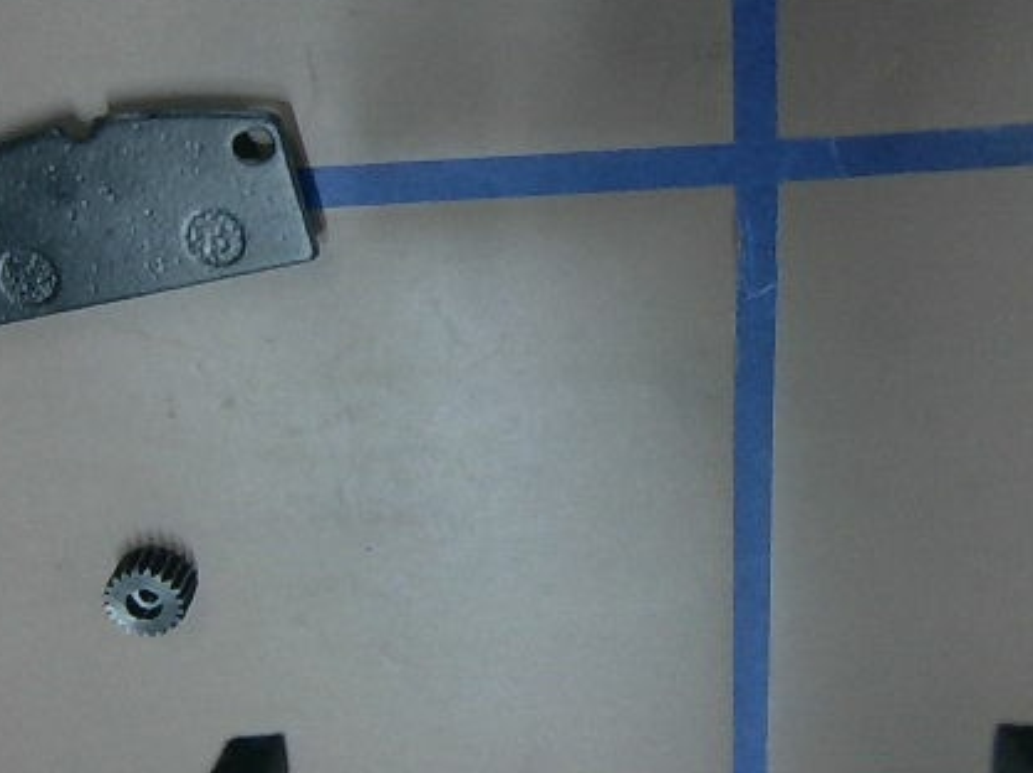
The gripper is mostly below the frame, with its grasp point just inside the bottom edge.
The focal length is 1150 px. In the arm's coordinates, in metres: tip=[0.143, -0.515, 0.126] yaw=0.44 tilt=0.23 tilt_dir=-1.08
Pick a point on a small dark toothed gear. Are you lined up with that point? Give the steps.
Small dark toothed gear: pixel (149, 593)
Going straight down, the gripper lands at: (588, 390)
Error right in the image ~ -0.117 m
Error up in the image ~ -0.054 m
Image right, in the arm's axes = (cos(yaw), sin(yaw)) = (cos(0.44), sin(0.44)) = (0.905, 0.426)
Image up, in the arm's axes = (-sin(yaw), cos(yaw)) = (-0.426, 0.905)
Move = error right * image right + error up * image up = -0.117 * (0.905, 0.426) + (-0.054) * (-0.426, 0.905) = (-0.083, -0.099) m
New position = tip + move = (0.143, -0.515) + (-0.083, -0.099) = (0.060, -0.614) m
Distance to move = sqrt((-0.083)**2 + (-0.099)**2) = 0.129 m
Lined up (within 0.02 m)? 0.129 >= 0.02, so no
